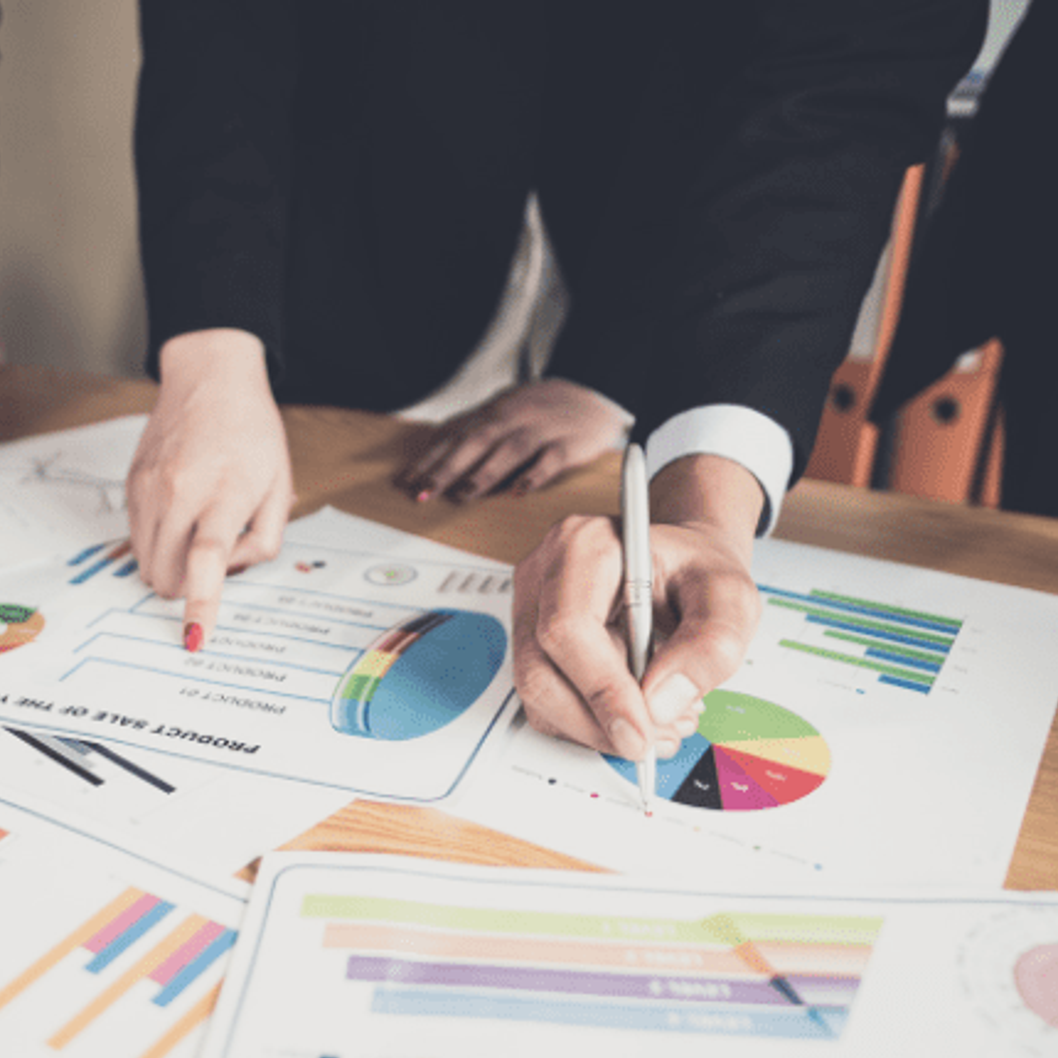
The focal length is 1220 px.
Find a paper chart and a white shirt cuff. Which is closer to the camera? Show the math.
Paper chart: at (249, 687), depth: about 45.7 cm
White shirt cuff: at (729, 444), depth: about 51.2 cm
Comparison: 45.7 < 51.2
Closer: paper chart
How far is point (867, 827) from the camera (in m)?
0.384
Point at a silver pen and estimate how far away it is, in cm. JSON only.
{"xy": [640, 599], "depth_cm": 41.0}
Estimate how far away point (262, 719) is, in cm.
43.7
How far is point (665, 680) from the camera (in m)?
0.405
